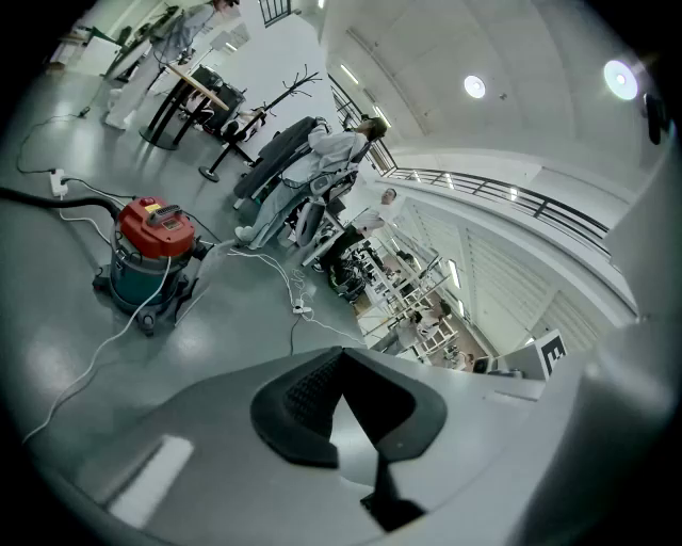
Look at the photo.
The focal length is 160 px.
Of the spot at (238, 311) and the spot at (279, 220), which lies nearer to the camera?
The spot at (238, 311)
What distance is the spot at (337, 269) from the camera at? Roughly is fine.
9 feet
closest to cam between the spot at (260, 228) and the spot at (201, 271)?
The spot at (201, 271)
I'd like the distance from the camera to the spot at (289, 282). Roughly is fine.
5 feet
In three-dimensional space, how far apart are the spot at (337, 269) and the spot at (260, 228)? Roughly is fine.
5 feet
